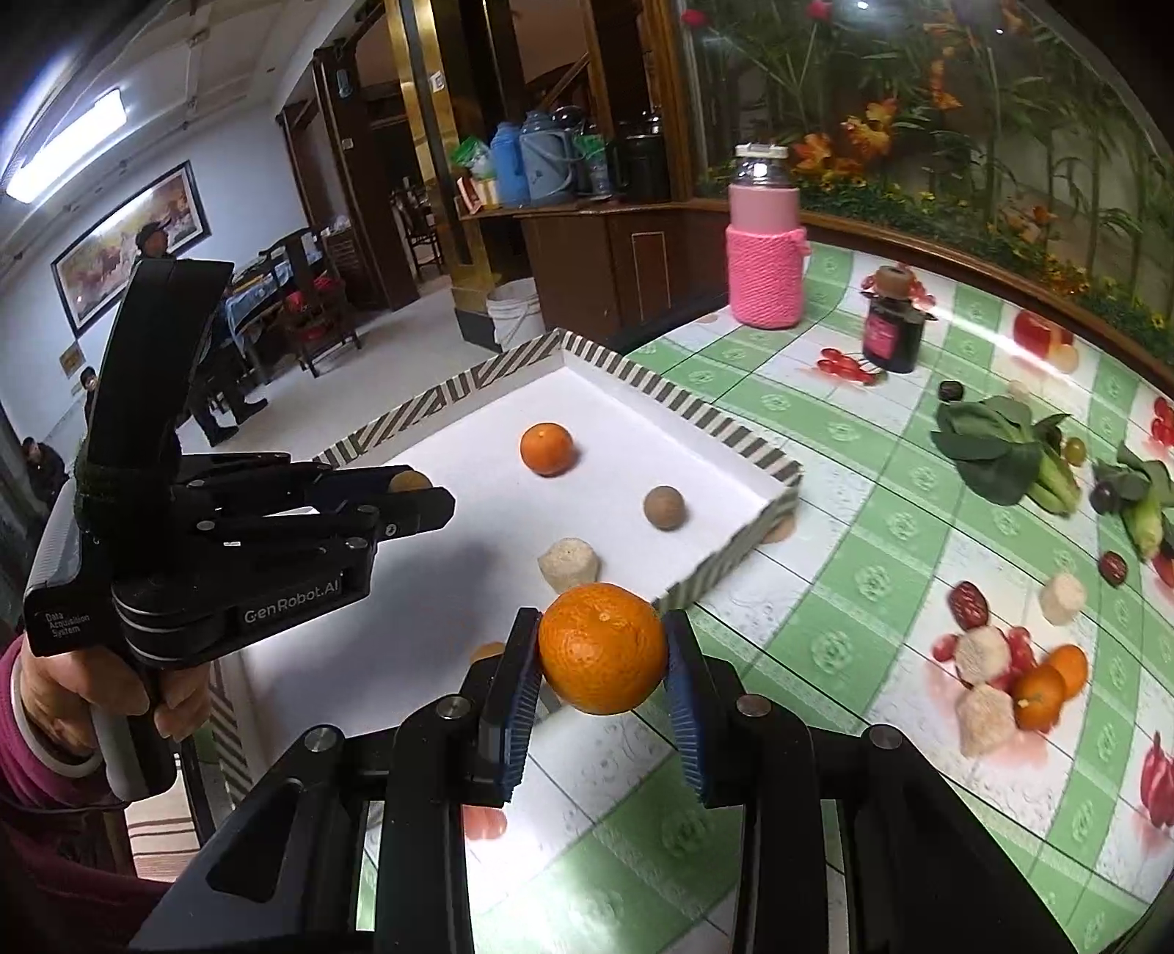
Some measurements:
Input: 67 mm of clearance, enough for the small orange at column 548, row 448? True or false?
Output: true
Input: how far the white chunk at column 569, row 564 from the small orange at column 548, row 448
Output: about 80 mm
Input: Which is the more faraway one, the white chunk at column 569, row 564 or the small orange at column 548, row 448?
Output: the small orange
